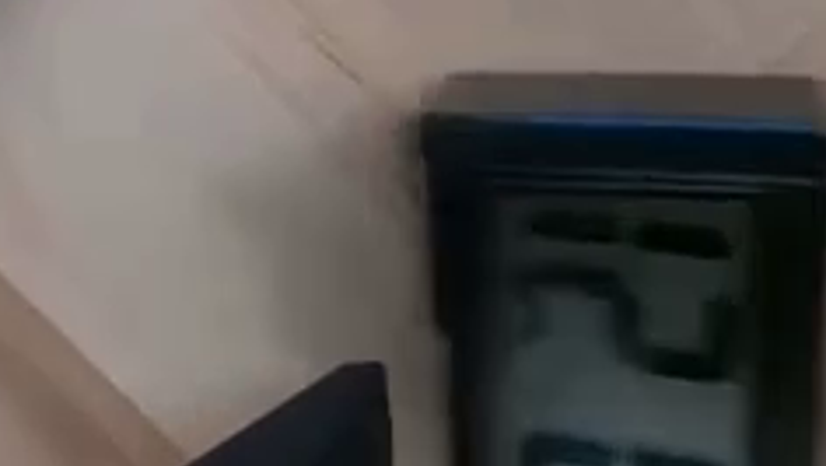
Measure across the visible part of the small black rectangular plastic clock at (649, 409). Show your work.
Real span: about 3.1 cm
Edges: (448, 395), (821, 421)
Apparent span = sqrt((821 - 448)^2 + (421 - 395)^2) = 374 px
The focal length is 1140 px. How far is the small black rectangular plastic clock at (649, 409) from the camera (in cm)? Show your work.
Depth = focal length * real span / apparent span = 1140 * 3.1 / 374 = 9.4 cm
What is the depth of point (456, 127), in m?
0.088
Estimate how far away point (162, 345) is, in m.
0.112
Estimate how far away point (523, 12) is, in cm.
9.6
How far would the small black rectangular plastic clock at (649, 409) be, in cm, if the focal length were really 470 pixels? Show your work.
Depth = focal length * real span / apparent span = 470 * 3.1 / 374 = 3.9 cm
